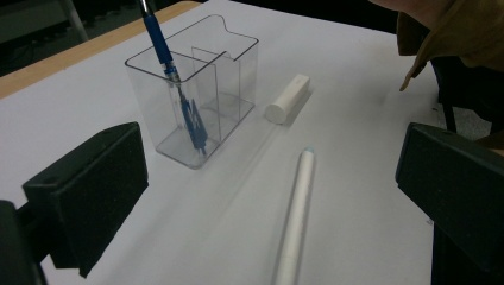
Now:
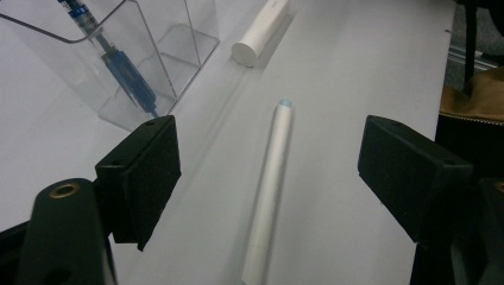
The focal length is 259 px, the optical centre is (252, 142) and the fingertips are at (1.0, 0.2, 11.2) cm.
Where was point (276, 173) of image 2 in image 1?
[304, 200]
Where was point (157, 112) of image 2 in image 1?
[205, 149]
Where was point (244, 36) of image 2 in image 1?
[276, 100]
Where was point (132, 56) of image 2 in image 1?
[198, 103]
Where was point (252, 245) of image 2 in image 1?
[285, 256]
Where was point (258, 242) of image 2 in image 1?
[290, 254]
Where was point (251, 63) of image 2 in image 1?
[280, 120]
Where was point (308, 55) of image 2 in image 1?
[325, 119]
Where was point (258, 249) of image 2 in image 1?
[290, 259]
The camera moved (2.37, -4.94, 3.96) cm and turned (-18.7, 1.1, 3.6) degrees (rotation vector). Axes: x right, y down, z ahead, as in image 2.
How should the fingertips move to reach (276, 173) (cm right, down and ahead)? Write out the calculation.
Match in image 1: (304, 200)
Lens distortion: small
With the camera's turn undone = (304, 200) rotated by (18.7, -1.1, -3.6) degrees = (299, 111)
Shift in y = 111 − 173 = -62 px
Pixels from centre = 111 − 142 = -31 px
Depth = (focal length × move down − pixels from centre × move ahead) ÷ shift = (259 × (-4.94) − (-31) × 3.96) ÷ (-62) = (-1279.46 − (-122.76)) ÷ (-62) = -1156.7 ÷ (-62) = 18.7 cm
Right of the camera = (x − centre x) × depth ÷ focal length = (276 − 252) × 18.7 ÷ 259 = 1.7 cm
Down from the camera = (y − centre y) × depth ÷ focal length = (173 − 142) × 18.7 ÷ 259 = 2.2 cm
Offset = (right, down, depth) − fingertips = (1.7, 2.2, 18.7) − (1.0, 0.2, 11.2) = (0.7, 2.0, 7.5) cm
Between the fingers? no
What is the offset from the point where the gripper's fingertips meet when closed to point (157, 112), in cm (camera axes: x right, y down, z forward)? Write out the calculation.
Match in image 1: (205, 149)
Lens distortion: small
With the camera's turn undone = (205, 149) rotated by (18.7, -1.1, -3.6) degrees = (195, 65)
Shift in y = 65 − 112 = -47 px
Pixels from centre = 65 − 142 = -77 px
Depth = (focal length × move down − pixels from centre × move ahead) ÷ shift = (259 × (-4.94) − (-77) × 3.96) ÷ (-47) = (-1279.46 − (-304.92)) ÷ (-47) = -974.54 ÷ (-47) = 20.7 cm
Right of the camera = (x − centre x) × depth ÷ focal length = (157 − 252) × 20.7 ÷ 259 = -7.6 cm
Down from the camera = (y − centre y) × depth ÷ focal length = (112 − 142) × 20.7 ÷ 259 = -2.4 cm
Offset = (right, down, depth) − fingertips = (-7.6, -2.4, 20.7) − (1.0, 0.2, 11.2) = (-8.6, -2.6, 9.5) cm
Between the fingers? no
